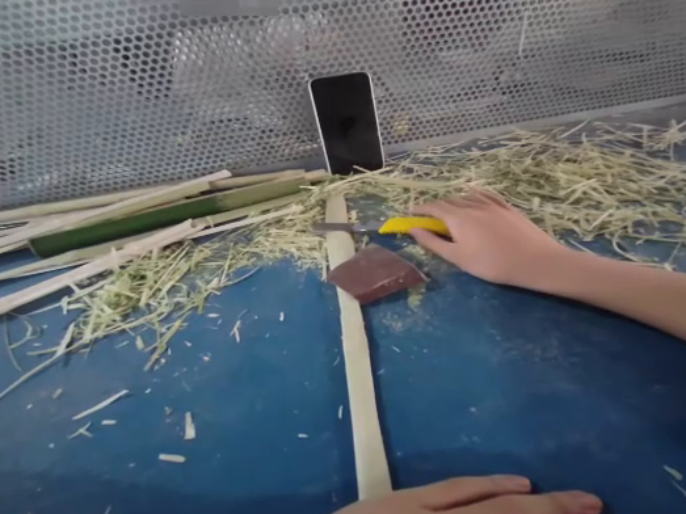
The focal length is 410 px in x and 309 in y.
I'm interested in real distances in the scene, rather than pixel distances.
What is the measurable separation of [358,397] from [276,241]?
0.238 metres

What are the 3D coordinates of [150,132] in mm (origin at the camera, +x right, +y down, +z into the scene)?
(-248, -214, 509)

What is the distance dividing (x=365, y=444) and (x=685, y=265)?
35.6cm

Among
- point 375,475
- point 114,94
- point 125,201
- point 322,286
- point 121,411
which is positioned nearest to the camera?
point 375,475

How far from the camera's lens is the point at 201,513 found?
23.5 centimetres

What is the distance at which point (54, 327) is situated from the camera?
1.233ft

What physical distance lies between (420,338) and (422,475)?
0.121 m

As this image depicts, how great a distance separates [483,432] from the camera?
26.5 cm

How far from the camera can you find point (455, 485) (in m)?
0.227

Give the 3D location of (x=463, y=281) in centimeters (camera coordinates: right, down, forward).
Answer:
(11.2, 2.9, 38.4)

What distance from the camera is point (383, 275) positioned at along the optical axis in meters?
0.364

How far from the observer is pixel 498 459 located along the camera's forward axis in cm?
25.1

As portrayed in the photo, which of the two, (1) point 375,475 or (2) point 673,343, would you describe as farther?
(2) point 673,343

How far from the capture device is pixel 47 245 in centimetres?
46.3

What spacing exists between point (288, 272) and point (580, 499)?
30.1cm

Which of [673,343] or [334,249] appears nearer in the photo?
[673,343]

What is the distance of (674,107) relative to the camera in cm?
69.8

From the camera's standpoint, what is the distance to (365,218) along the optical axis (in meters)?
0.478

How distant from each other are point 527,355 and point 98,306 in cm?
38.0

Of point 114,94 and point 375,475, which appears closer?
point 375,475

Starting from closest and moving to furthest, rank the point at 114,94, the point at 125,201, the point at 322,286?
the point at 322,286 → the point at 114,94 → the point at 125,201

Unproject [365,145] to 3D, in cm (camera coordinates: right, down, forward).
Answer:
(3.0, -20.5, 55.5)

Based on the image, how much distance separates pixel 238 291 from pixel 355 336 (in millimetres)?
137
